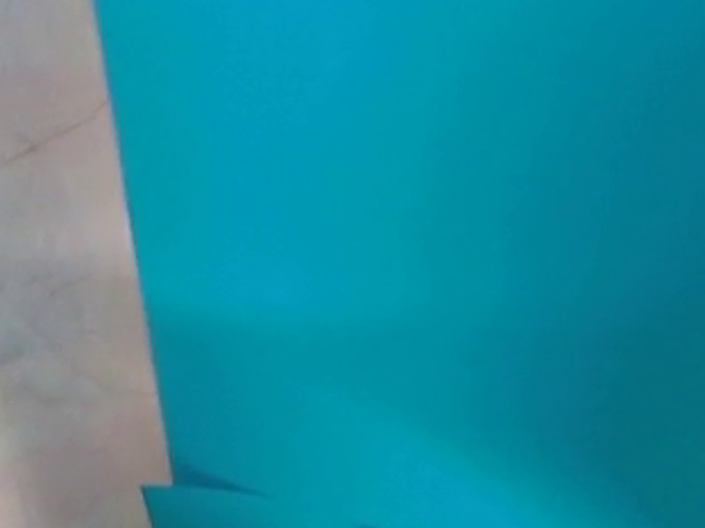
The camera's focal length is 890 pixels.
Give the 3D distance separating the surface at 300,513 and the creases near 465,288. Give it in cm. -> 5.0
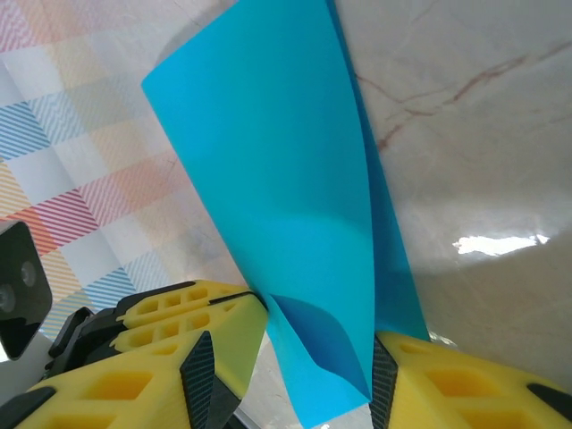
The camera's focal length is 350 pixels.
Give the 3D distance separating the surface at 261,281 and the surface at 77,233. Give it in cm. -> 62.7
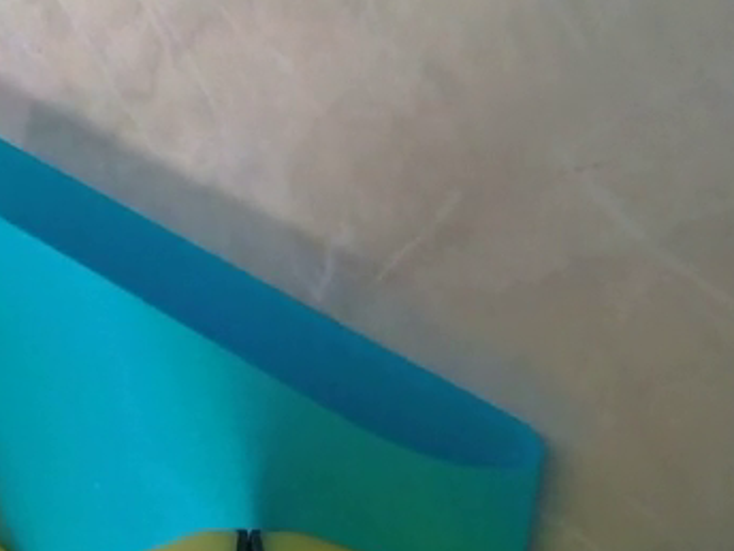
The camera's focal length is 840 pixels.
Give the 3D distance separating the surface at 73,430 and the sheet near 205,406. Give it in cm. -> 3.3
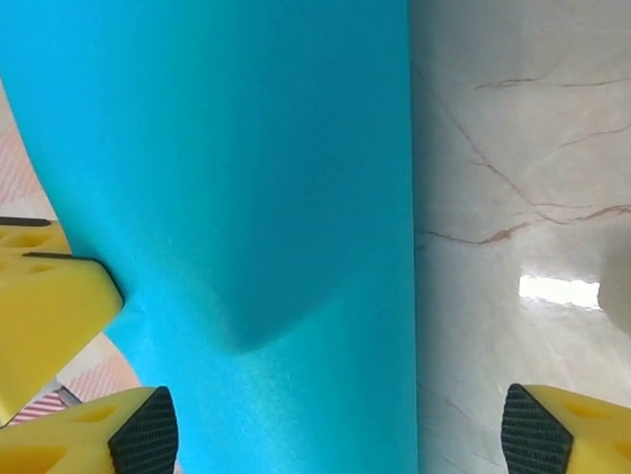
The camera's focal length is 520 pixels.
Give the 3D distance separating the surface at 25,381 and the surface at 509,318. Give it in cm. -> 11.2
